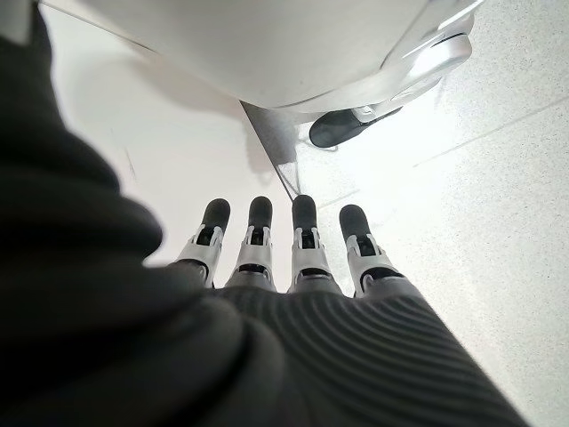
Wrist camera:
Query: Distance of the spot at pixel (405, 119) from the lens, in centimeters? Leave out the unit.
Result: 54.5
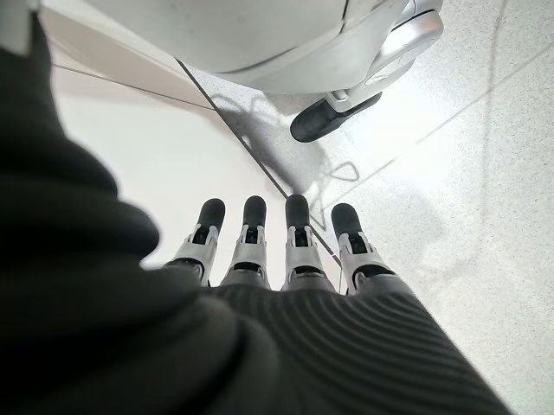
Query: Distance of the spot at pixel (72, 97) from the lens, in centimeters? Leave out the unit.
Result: 24.7
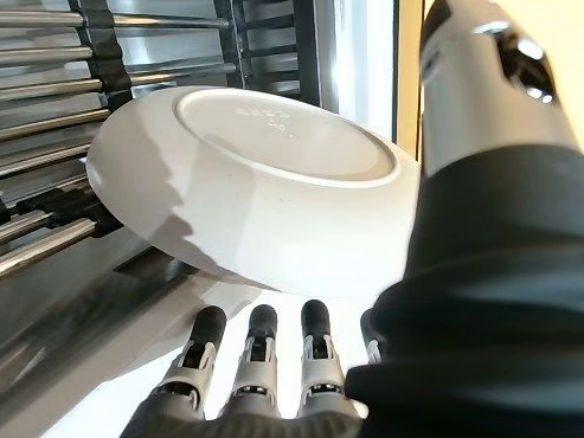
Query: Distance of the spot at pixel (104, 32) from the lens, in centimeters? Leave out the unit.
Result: 20.0
